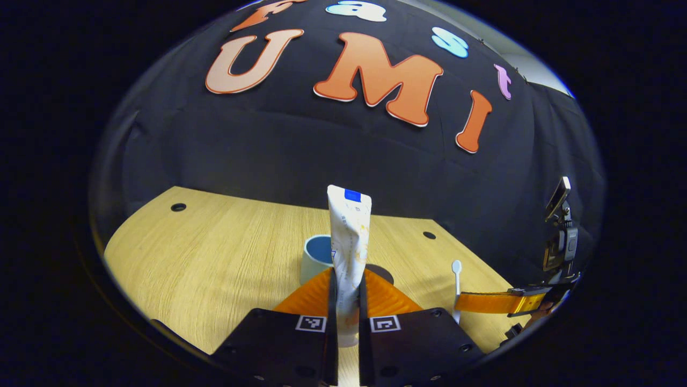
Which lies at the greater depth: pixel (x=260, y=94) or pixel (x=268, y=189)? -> pixel (x=268, y=189)
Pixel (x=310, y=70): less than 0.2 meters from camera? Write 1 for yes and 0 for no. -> 0
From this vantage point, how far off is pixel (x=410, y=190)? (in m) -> 0.592 meters
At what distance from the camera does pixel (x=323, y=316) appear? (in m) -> 0.068 meters
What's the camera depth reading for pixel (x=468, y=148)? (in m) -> 0.538 meters
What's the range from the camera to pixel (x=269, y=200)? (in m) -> 0.548 meters
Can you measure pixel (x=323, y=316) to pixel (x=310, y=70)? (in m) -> 0.571 meters
